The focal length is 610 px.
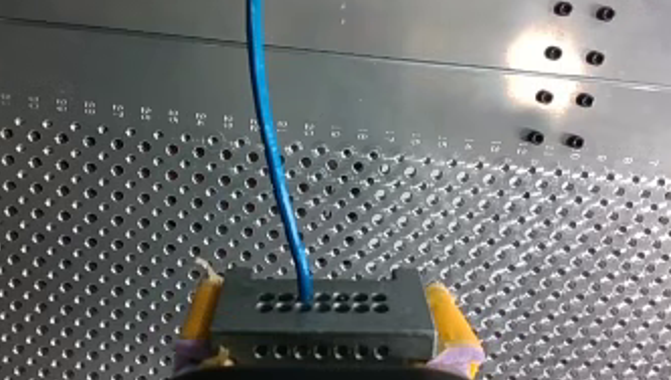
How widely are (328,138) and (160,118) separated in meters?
0.124

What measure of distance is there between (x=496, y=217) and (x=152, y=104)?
0.273 m

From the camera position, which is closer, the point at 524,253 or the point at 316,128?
the point at 316,128

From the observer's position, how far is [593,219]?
478 mm

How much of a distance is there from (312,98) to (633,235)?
27.2cm

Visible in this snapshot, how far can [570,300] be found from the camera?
49.7cm

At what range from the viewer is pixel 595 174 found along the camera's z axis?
18.42 inches

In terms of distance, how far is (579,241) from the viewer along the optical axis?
48.4cm

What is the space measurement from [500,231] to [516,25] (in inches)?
6.04

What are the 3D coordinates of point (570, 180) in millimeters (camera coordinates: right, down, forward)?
(178, -7, 469)

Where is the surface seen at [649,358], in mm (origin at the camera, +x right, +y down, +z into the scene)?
(262, 141, 515)

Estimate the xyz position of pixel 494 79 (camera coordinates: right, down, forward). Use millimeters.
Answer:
(114, -79, 445)

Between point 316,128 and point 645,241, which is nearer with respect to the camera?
point 316,128

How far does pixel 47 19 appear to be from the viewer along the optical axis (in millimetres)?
420

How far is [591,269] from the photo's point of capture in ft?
1.607

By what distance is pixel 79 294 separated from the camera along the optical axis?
0.479 m

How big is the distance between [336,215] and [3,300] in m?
0.276

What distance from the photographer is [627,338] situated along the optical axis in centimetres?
51.0

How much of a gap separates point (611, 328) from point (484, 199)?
0.159 metres

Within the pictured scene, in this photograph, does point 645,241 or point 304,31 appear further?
point 645,241

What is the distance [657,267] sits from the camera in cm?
49.1
